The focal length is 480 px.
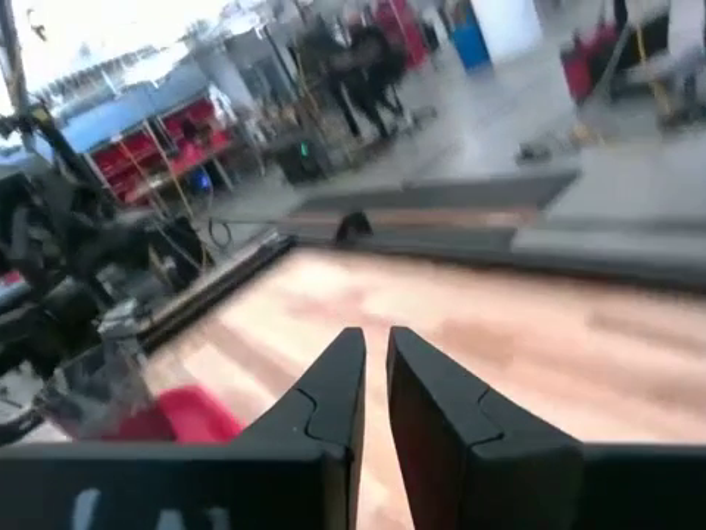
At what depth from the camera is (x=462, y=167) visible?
362.2 centimetres

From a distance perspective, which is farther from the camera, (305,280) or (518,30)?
(518,30)

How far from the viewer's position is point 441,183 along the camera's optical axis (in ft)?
11.528

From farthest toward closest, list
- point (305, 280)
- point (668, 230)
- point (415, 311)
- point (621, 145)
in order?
point (621, 145)
point (668, 230)
point (305, 280)
point (415, 311)

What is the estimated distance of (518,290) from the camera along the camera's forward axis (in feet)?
1.416

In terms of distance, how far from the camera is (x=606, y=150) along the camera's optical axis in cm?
276.7

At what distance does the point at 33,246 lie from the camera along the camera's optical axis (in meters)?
0.519

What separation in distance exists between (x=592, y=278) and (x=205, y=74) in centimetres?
564.1

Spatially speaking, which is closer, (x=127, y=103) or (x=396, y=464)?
(x=396, y=464)

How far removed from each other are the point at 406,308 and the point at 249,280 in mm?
388

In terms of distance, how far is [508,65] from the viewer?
527.9 cm

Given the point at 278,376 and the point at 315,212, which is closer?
the point at 278,376

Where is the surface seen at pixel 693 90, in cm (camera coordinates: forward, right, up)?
(285.8, 199.0, 102.1)

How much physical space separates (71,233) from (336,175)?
15.599ft

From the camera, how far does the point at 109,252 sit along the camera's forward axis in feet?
1.867

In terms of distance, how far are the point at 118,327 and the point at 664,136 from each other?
9.430 ft

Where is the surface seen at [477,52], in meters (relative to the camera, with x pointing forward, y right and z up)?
(5.243, 1.348, 2.316)

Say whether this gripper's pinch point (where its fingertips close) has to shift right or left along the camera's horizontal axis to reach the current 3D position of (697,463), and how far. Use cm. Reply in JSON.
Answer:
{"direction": "right", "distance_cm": 2.0}

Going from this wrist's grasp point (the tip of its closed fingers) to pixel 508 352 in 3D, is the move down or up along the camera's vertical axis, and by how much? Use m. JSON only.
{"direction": "down", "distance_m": 0.047}

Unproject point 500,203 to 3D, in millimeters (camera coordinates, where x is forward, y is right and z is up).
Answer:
(2758, 842, 348)

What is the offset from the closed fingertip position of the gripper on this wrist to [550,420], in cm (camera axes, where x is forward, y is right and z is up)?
(18.9, 11.7, -7.7)

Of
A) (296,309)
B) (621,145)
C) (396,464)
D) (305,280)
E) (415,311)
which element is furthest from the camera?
(621,145)

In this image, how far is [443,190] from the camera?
337.0 centimetres

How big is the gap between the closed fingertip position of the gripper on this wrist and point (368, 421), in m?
0.280

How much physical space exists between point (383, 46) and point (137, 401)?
15.935ft

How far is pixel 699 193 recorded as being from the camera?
1.996 m

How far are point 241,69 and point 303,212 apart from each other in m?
2.019
